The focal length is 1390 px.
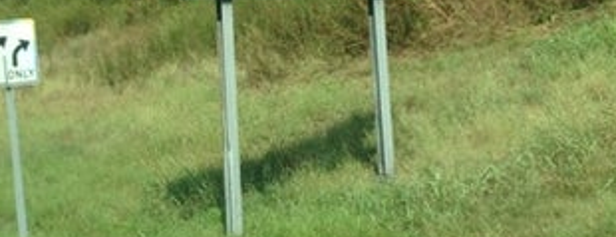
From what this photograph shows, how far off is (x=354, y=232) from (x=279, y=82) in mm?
8543

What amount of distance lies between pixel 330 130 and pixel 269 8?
6949 millimetres

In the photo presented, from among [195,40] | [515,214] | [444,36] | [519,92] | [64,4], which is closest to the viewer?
[515,214]

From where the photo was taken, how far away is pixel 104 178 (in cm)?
1855

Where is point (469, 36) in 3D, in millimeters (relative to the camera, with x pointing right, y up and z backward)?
(2200, 1112, -19218)

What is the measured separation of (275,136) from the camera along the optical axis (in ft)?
57.6

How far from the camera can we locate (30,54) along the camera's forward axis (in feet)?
53.5

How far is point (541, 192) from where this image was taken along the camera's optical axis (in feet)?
40.7

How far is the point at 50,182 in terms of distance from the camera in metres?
19.5

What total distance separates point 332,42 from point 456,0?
8.00 ft

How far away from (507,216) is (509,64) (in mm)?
4537

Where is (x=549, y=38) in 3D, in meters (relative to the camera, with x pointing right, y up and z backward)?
(2.88, 0.95, -16.93)

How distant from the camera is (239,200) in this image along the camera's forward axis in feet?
46.0

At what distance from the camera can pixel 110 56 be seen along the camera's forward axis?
2898cm

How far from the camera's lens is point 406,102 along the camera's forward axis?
16.5m

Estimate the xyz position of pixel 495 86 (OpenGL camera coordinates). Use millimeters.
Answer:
(2062, 351, -15561)

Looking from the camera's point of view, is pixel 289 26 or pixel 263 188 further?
pixel 289 26

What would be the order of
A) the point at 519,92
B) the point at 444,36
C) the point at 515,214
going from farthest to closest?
the point at 444,36, the point at 519,92, the point at 515,214

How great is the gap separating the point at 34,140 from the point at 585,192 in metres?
13.0

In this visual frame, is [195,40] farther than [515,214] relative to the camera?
Yes

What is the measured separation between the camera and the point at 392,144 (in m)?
14.7

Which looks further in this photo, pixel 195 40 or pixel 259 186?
pixel 195 40

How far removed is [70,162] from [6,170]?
67.4 inches
